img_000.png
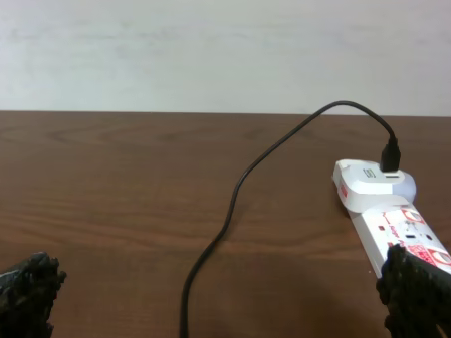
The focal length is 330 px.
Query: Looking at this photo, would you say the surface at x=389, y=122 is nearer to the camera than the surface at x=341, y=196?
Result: no
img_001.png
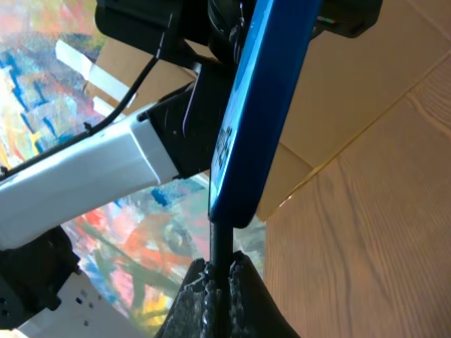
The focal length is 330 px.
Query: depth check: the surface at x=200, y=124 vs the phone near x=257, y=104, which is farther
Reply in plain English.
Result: Depth comparison of the surface at x=200, y=124 and the phone near x=257, y=104: the farther is the surface at x=200, y=124.
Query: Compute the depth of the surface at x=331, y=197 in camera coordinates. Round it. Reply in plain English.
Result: From the viewpoint of this photo, the surface at x=331, y=197 is 70 cm away.
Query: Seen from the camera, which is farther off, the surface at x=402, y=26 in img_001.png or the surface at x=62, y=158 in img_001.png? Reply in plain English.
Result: Between the surface at x=402, y=26 in img_001.png and the surface at x=62, y=158 in img_001.png, the more distant from the lens is the surface at x=402, y=26 in img_001.png.
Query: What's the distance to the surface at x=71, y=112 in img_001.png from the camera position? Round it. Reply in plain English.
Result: The surface at x=71, y=112 in img_001.png is at a depth of 88 cm.
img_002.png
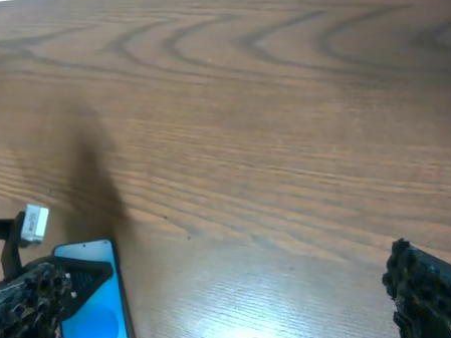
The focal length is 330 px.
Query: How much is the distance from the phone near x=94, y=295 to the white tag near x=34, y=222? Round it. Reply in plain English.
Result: The estimated distance from the white tag near x=34, y=222 to the phone near x=94, y=295 is 11 cm.
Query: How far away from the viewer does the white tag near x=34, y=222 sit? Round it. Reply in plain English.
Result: The white tag near x=34, y=222 has a depth from the camera of 35 cm.
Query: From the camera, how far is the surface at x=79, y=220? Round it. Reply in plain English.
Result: The camera sees the surface at x=79, y=220 at a depth of 45 cm.
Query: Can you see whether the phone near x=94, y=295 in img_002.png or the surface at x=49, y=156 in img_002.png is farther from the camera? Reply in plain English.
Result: As for the phone near x=94, y=295 in img_002.png and the surface at x=49, y=156 in img_002.png, the farther away is the surface at x=49, y=156 in img_002.png.
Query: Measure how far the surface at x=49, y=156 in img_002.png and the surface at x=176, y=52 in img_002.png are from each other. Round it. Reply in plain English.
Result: Straight-line distance, the surface at x=49, y=156 in img_002.png to the surface at x=176, y=52 in img_002.png: 25 cm.
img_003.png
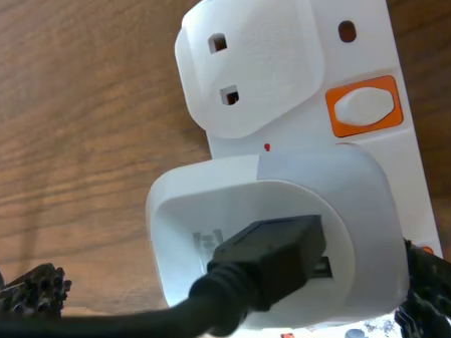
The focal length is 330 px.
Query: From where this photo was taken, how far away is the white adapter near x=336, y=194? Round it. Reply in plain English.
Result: The white adapter near x=336, y=194 lies at roughly 7 cm from the camera.
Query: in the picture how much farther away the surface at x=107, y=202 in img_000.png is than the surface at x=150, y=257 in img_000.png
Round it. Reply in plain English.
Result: The difference in camera distance, the surface at x=107, y=202 in img_000.png minus the surface at x=150, y=257 in img_000.png, is 7 cm.
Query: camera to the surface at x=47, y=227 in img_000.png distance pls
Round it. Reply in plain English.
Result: The camera sees the surface at x=47, y=227 in img_000.png at a depth of 35 cm.
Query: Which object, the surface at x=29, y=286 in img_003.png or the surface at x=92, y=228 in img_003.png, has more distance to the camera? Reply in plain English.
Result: From the camera's viewpoint, the farther of the surface at x=29, y=286 in img_003.png and the surface at x=92, y=228 in img_003.png is the surface at x=92, y=228 in img_003.png.
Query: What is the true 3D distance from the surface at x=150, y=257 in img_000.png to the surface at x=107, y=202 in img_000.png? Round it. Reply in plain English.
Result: The distance of the surface at x=150, y=257 in img_000.png from the surface at x=107, y=202 in img_000.png is about 11 cm.
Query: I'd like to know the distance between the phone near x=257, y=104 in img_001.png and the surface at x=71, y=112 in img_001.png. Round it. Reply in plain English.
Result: The surface at x=71, y=112 in img_001.png lies at a distance from the phone near x=257, y=104 in img_001.png of about 93 cm.
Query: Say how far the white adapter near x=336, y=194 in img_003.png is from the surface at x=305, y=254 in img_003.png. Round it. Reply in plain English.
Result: The white adapter near x=336, y=194 in img_003.png and the surface at x=305, y=254 in img_003.png are 2 cm apart.
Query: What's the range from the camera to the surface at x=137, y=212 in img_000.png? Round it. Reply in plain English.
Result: The depth at the surface at x=137, y=212 in img_000.png is 37 cm.
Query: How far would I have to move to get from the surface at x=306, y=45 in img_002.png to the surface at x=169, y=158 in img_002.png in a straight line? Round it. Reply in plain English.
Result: Taking depth into account, the surface at x=306, y=45 in img_002.png and the surface at x=169, y=158 in img_002.png are 22 cm apart.
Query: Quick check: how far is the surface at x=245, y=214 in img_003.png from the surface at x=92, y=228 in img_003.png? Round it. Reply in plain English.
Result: The 3D distance between the surface at x=245, y=214 in img_003.png and the surface at x=92, y=228 in img_003.png comes to 12 cm.
